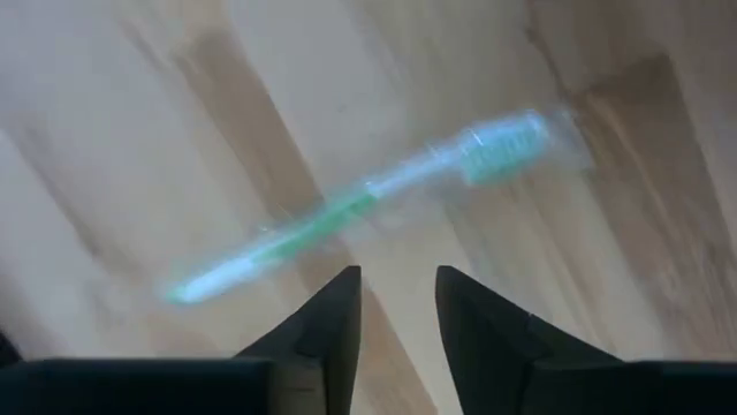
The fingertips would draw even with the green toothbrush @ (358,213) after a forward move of 52 mm.
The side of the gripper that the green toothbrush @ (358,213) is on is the left.
